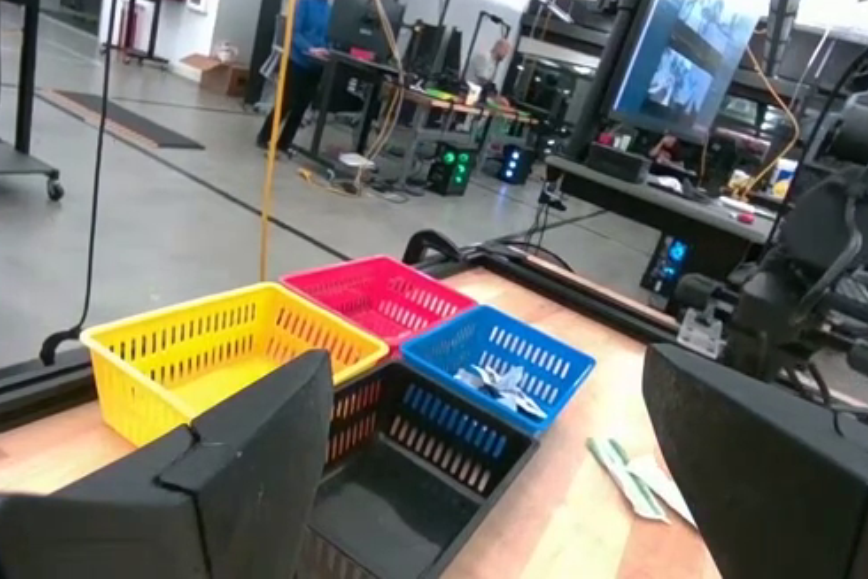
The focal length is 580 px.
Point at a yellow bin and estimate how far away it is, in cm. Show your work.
Position in the image: (185, 355)
Edge pixels: (98, 391), (347, 323)
Apparent size = √((347 - 98)² + (391 - 323)²) = 258 px
Actual size ≈ 15.5 cm
Distance = focal length · actual size / apparent size = 580 · 15.5 / 258 = 34.8 cm
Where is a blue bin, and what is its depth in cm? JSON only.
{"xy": [484, 339], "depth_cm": 51.6}
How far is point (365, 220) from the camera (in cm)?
334.5
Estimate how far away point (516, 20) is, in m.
4.33
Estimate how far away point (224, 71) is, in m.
4.79
